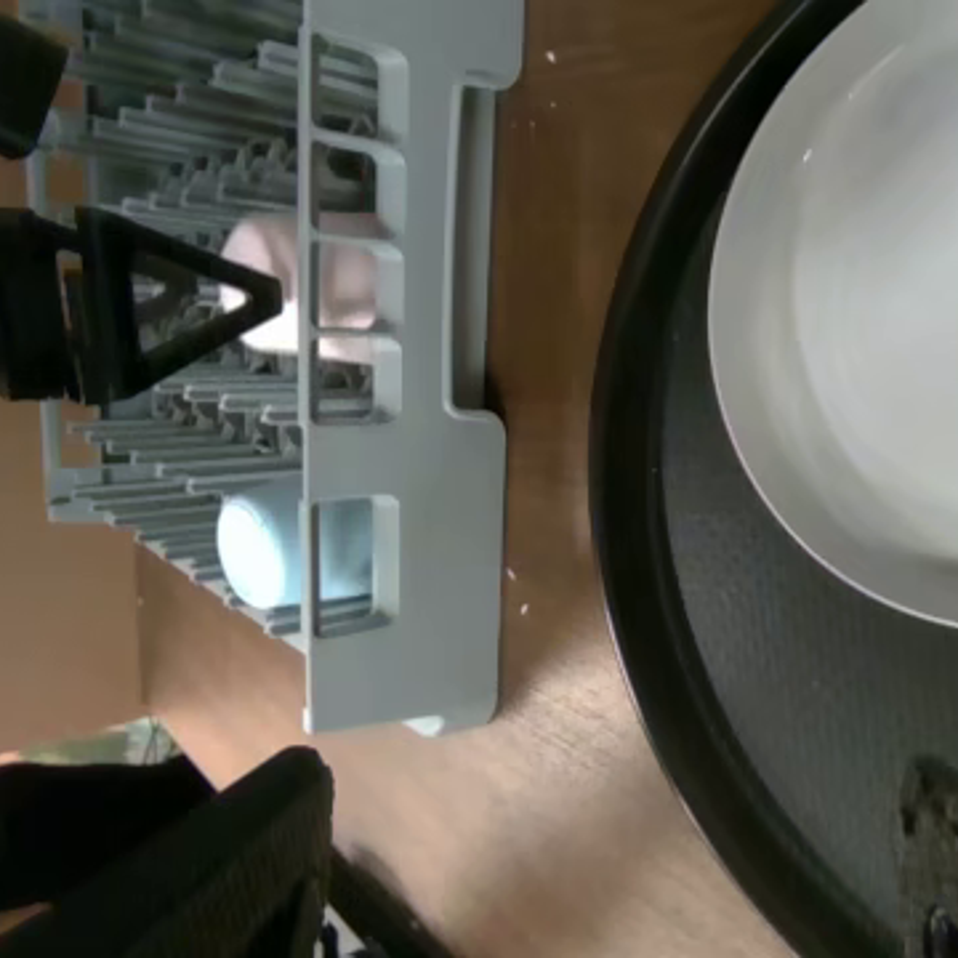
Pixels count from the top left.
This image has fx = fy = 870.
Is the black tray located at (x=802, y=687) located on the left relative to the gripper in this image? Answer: No
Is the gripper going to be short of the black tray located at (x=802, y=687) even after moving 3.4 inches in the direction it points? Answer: Yes
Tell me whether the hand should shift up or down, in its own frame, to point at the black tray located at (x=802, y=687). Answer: Down
